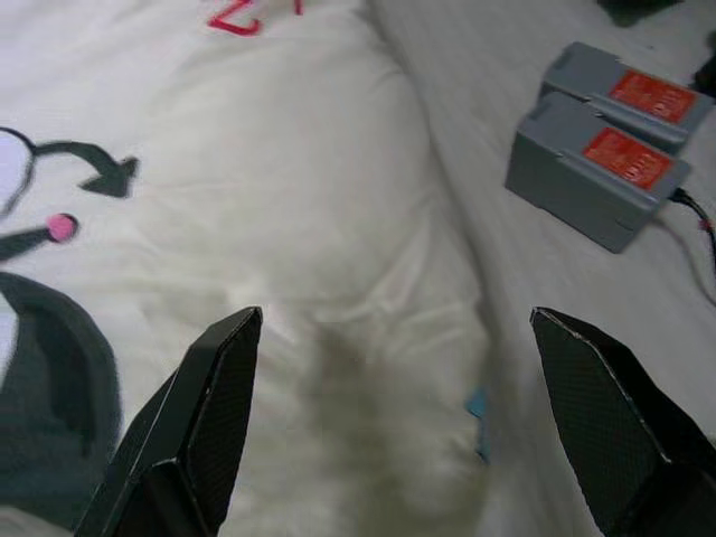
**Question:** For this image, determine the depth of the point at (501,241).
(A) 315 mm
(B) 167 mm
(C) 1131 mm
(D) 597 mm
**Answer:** D

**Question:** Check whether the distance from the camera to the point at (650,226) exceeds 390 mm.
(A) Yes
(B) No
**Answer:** A

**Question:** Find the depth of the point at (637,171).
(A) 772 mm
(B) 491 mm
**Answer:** B

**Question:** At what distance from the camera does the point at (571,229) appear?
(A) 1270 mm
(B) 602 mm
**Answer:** B

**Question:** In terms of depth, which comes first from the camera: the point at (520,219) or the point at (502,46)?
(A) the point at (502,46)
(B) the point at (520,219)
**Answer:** B

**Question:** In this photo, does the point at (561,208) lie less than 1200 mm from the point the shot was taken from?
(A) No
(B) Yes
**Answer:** B

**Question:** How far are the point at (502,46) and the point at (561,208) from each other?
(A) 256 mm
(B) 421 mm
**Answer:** B

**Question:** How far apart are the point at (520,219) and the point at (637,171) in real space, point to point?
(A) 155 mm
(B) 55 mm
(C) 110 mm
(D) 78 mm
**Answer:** A

